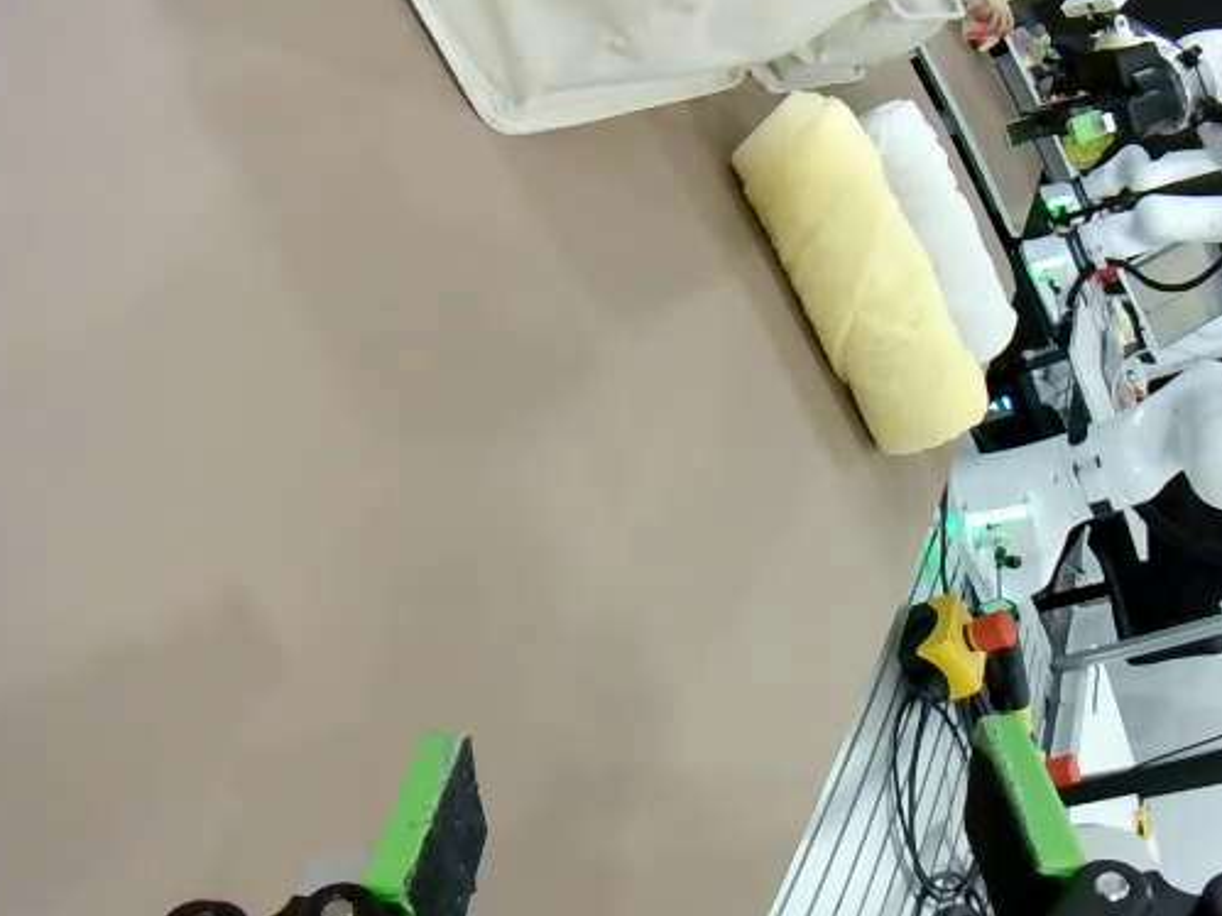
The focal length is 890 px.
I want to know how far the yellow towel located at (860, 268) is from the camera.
The distance from the camera to the yellow towel located at (860, 268) is 0.490 m.
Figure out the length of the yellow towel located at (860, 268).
At its longest, the yellow towel located at (860, 268) measures roughly 0.220 m.
